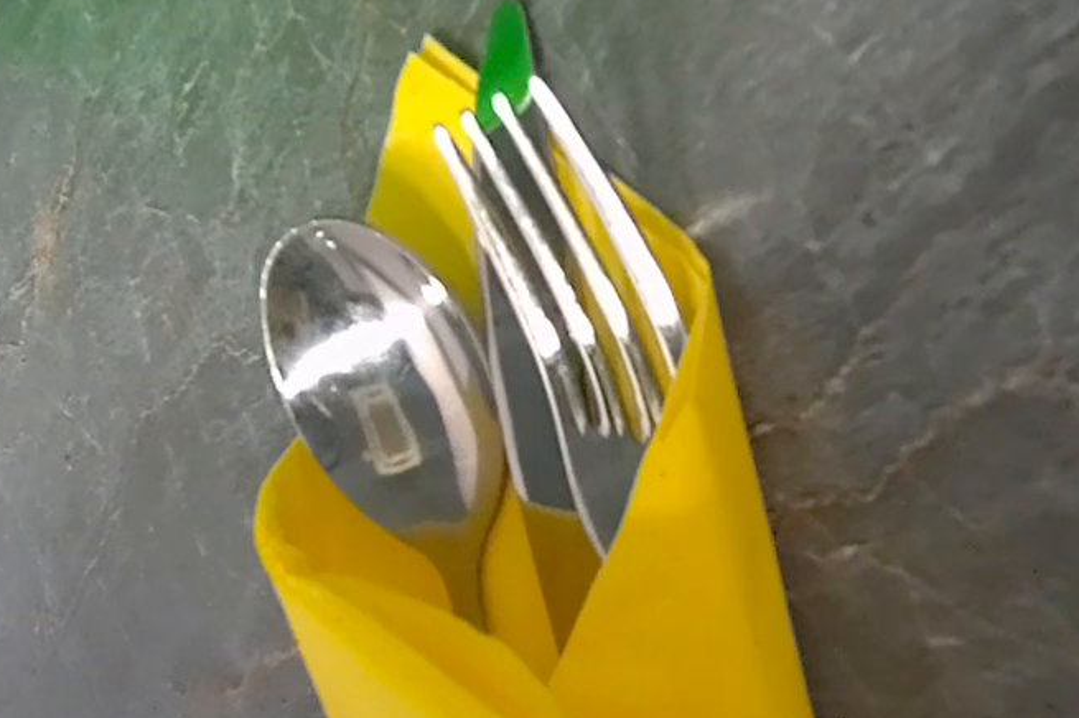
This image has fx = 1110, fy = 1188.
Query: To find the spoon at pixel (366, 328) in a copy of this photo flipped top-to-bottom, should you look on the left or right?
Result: left
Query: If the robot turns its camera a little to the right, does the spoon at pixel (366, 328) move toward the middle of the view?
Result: no
